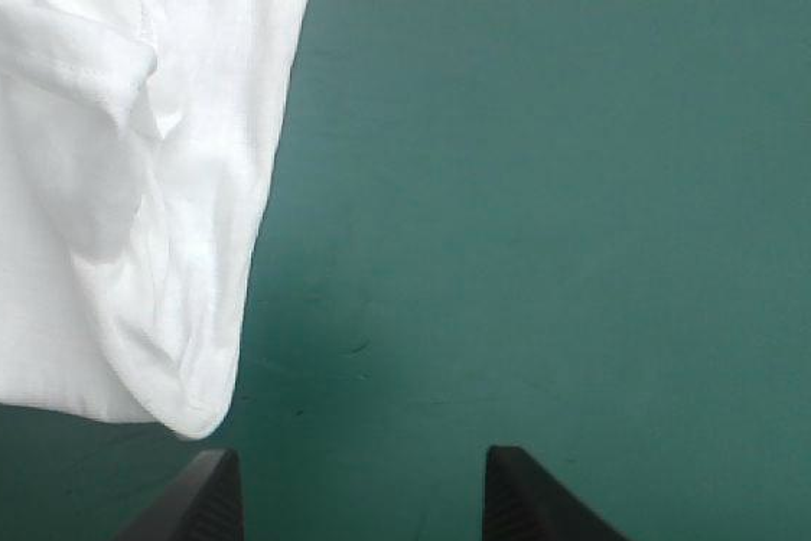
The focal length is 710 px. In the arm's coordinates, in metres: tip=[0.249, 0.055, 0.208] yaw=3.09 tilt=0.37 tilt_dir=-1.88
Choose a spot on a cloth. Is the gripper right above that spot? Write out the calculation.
Cloth: pixel (81, 144)
Where the gripper would land: (315, 400)
Error right in the image ≈ -0.075 m
Error up in the image ≈ 0.081 m
Image right, in the arm's axes = (cos(yaw), sin(yaw)) = (cos(3.09), sin(3.09)) = (-0.999, 0.052)
Image up, in the arm's axes = (-sin(yaw), cos(yaw)) = (-0.052, -0.999)
Move = error right × image right + error up × image up = -0.075 × (-0.999, 0.052) + 0.081 × (-0.052, -0.999) = (0.071, -0.085) m
Target = tip + move = (0.249, 0.055) + (0.071, -0.085) = (0.320, -0.030) m
Distance to move = √(0.071² + (-0.085)²) = 0.111 m
Lined up (within 0.02 m)? 0.111 ≥ 0.02, so no
